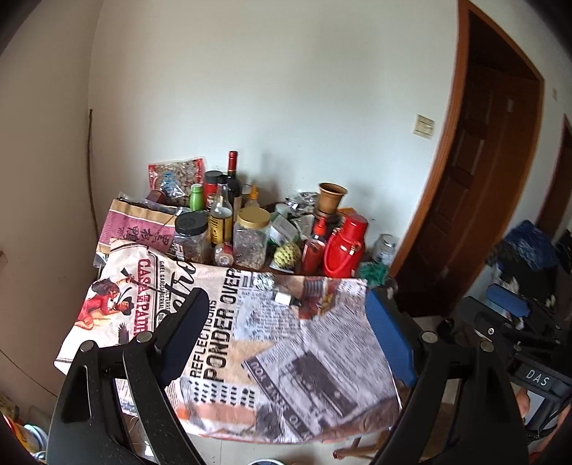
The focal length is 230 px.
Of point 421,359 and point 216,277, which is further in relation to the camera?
point 216,277

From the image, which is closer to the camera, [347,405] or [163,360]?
[163,360]

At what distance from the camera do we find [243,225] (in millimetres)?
571

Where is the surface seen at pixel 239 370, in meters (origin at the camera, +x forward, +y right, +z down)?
(0.376, -0.092, 0.272)

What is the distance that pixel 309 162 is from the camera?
797 millimetres

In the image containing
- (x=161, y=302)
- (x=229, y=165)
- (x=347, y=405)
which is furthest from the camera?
(x=229, y=165)

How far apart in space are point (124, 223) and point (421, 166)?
3.650 feet

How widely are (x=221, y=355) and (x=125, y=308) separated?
0.888 feet

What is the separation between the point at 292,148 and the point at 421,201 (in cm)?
61.1

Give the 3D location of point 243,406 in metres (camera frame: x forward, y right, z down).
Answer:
(0.312, -0.078, 0.315)

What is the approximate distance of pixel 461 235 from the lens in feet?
4.32

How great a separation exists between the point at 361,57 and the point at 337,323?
2.757 ft

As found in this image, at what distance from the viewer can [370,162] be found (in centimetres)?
79.4

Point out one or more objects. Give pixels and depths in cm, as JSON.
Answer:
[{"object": "newspaper-print cloth", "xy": [272, 347], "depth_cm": 43.6}]

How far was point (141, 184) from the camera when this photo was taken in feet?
2.63

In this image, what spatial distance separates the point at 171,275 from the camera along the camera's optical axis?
0.54 m

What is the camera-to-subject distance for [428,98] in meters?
0.62

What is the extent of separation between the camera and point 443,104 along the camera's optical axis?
630mm
